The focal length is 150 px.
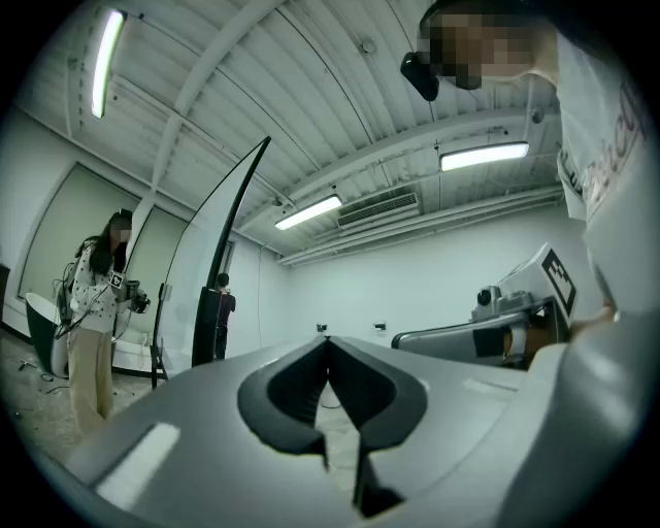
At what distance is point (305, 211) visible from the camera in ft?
6.441

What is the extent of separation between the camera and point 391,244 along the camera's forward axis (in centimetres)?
258.2

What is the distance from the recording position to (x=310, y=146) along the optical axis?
4.703 feet

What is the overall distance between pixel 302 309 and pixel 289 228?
65.99 inches

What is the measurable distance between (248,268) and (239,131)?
7.503ft

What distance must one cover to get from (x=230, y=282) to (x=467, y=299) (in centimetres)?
380.5

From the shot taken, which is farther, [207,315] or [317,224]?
[317,224]

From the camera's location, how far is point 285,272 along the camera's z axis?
3567mm

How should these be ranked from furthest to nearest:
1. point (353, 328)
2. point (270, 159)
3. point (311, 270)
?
point (311, 270)
point (353, 328)
point (270, 159)

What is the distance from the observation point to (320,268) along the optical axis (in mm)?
3236

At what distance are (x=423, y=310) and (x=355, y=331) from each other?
1146 mm

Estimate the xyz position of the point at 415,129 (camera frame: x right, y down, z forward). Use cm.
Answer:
(84.9, -131.9, 113.4)

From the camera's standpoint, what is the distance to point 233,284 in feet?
8.238

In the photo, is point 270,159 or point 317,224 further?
point 317,224

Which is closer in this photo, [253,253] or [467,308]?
[467,308]

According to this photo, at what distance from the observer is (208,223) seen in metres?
0.392

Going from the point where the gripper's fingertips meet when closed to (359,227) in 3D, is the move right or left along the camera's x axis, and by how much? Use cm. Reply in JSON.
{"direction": "right", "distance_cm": 46.6}

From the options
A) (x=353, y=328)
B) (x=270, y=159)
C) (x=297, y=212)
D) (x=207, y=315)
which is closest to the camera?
(x=207, y=315)

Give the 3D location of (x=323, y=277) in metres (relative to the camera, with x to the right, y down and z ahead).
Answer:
(-0.113, 0.303, 3.128)

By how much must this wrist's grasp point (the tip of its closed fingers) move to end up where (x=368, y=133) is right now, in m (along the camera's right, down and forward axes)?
(0.394, -1.365, 1.171)

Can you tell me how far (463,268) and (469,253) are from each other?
27.2 centimetres

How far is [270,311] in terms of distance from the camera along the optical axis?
300.6 cm

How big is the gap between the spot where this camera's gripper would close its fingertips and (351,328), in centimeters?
268.8

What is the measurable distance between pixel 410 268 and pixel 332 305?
1.526m

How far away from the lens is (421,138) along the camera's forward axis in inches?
44.01

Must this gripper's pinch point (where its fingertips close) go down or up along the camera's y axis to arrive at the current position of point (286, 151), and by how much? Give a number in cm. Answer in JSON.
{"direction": "up", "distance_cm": 128.3}

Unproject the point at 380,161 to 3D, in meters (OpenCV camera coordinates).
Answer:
(0.591, -1.177, 1.566)
